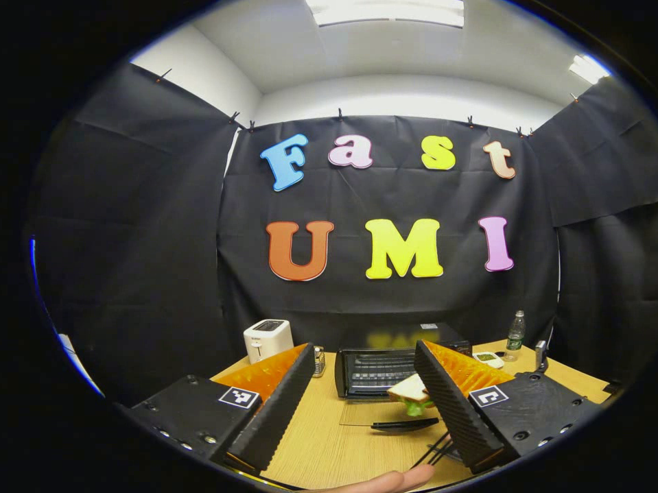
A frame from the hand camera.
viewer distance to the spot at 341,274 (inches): 36
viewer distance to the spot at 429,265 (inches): 34
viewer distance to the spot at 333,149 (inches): 41
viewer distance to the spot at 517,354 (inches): 17
